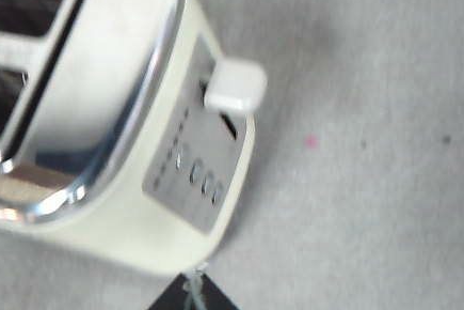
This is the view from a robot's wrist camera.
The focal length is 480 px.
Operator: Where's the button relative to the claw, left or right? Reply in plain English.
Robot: Right, that's it.
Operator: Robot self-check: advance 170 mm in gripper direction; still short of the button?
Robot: no
